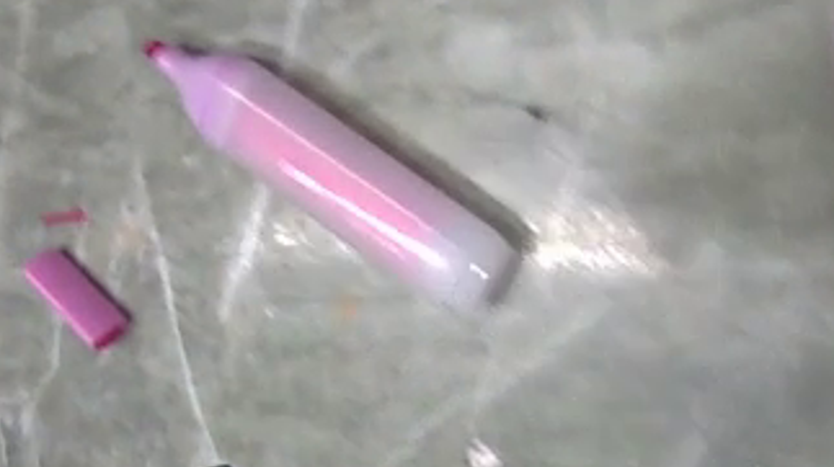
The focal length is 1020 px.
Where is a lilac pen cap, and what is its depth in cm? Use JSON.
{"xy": [96, 318], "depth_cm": 28.4}
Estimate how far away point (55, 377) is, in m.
0.308
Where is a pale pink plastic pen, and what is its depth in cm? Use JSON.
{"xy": [393, 215], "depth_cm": 23.3}
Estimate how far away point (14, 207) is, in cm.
28.9
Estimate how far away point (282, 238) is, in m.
0.261
